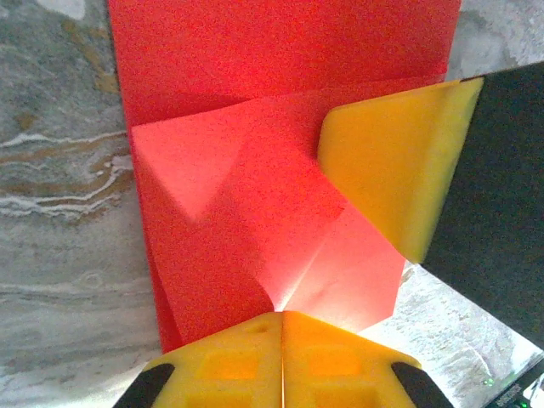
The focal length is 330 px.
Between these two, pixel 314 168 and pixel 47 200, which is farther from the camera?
pixel 314 168

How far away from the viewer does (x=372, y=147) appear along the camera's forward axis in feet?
0.233

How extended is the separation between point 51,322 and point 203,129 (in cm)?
5.2

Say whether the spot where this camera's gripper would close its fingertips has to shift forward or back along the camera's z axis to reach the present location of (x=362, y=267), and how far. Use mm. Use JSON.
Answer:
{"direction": "forward", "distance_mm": 28}

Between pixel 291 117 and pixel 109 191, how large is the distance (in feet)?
0.148

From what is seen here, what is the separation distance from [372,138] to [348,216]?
0.039 m

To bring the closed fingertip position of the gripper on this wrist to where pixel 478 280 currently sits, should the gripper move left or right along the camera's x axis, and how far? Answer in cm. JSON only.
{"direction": "right", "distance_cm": 3.5}

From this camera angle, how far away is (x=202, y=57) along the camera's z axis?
0.067 meters

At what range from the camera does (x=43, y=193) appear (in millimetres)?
61

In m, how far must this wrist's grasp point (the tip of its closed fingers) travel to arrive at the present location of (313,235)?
0.029

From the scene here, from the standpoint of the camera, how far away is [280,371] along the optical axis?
6.1 cm

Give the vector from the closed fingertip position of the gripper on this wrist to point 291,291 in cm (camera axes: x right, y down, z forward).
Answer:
(0.4, -0.7, 1.3)

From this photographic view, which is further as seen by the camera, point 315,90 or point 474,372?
point 474,372

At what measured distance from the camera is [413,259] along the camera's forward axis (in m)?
0.065

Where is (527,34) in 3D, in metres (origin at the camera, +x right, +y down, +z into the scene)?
(0.096, -0.065, 0.126)

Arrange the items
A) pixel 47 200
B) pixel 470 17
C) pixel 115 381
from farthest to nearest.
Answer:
pixel 470 17, pixel 115 381, pixel 47 200

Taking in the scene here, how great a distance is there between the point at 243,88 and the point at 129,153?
0.028 meters

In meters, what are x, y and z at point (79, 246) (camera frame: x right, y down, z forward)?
(-0.040, 0.008, 0.067)

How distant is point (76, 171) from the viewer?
6.2 centimetres

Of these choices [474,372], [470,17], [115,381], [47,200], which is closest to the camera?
[47,200]

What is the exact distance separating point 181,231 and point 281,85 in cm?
4.2

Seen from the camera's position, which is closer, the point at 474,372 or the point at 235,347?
the point at 235,347

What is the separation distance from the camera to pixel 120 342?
0.081m

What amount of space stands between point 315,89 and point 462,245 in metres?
0.050

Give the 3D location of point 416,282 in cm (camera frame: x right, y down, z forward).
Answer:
(6.4, 3.5, 15.0)

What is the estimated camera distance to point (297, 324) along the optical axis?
80mm

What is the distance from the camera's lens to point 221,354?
0.070 meters
